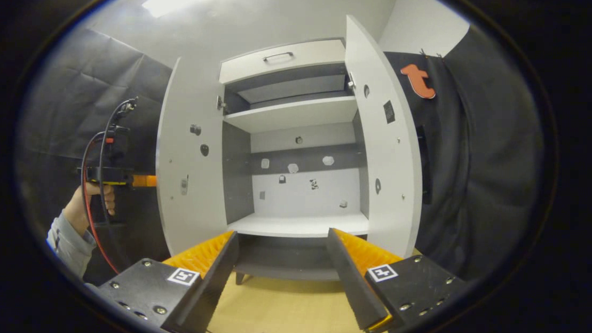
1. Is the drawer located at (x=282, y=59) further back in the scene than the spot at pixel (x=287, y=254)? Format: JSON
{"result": false}
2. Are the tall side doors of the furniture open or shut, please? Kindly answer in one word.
Open
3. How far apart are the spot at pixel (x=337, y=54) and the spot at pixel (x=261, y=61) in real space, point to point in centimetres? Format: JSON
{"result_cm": 30.2}
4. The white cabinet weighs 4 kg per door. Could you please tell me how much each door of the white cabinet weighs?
4 kg
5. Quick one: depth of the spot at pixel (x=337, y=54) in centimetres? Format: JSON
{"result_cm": 50.7}
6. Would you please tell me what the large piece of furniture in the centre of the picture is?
A cabinet
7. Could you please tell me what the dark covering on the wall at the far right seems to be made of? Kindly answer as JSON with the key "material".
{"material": "fabric"}
